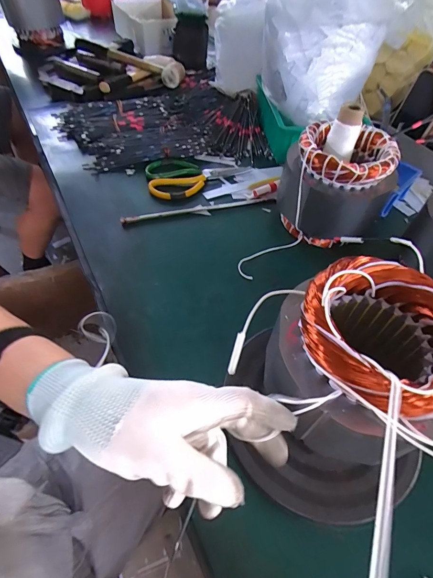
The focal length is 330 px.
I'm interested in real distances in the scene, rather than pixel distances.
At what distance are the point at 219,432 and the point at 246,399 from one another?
43mm

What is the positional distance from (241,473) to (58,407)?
179 millimetres

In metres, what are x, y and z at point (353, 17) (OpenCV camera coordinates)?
(0.228, -0.452, 0.550)

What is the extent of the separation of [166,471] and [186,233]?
1.222 ft

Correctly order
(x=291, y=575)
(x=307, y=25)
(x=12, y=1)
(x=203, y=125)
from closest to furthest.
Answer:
(x=291, y=575) → (x=307, y=25) → (x=203, y=125) → (x=12, y=1)

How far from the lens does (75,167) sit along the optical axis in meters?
0.603

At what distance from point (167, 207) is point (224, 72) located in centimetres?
43.9

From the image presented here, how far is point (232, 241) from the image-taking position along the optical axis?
506 millimetres

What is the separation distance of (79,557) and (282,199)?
0.558 meters

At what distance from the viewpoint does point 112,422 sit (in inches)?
7.84

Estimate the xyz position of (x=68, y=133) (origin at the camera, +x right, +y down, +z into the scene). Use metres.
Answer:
(-0.300, -0.315, 0.663)

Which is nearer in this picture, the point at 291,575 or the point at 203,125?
the point at 291,575

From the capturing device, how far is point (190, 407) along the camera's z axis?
0.717 ft

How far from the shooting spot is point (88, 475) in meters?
0.473

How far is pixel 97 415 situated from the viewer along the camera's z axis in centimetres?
20.2

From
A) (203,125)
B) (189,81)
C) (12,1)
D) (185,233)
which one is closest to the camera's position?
(185,233)

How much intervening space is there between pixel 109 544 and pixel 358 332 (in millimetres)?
433

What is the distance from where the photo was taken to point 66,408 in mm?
207

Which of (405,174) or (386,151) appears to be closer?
(386,151)

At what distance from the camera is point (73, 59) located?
0.800m

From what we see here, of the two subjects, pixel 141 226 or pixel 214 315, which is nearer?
pixel 214 315

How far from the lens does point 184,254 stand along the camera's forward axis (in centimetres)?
48.0

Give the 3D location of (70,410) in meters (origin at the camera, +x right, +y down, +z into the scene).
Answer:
(-0.092, 0.076, 0.206)
